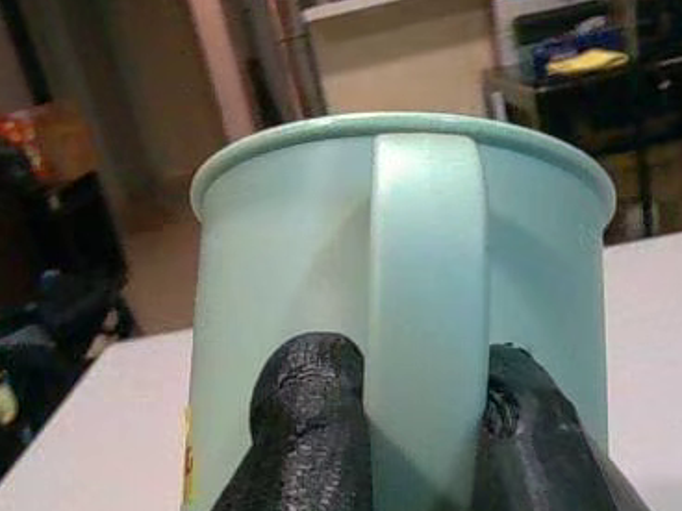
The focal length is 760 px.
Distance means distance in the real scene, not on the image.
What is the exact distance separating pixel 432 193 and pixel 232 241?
1.86 inches

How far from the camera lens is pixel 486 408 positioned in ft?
0.264

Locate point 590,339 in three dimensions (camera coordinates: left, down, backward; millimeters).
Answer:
(-41, 14, -122)

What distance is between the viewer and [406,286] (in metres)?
0.083

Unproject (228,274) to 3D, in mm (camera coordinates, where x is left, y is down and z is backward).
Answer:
(19, 3, -124)

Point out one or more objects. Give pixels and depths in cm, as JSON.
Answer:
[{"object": "narrow handle", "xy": [425, 334], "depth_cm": 8.1}]

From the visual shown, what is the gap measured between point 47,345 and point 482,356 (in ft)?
3.757

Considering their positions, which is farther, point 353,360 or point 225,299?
point 225,299

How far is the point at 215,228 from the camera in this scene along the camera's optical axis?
13.2cm

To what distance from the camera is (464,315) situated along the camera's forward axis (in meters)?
0.082

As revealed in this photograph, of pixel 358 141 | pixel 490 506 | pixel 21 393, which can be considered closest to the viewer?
pixel 490 506

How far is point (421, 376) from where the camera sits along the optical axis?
8.0cm

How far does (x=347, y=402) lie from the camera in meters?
0.077

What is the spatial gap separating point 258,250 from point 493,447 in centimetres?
5.5

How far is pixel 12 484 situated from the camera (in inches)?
19.34

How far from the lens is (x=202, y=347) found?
0.424 ft

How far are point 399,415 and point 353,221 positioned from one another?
0.031 metres

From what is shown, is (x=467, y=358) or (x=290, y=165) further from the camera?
(x=290, y=165)
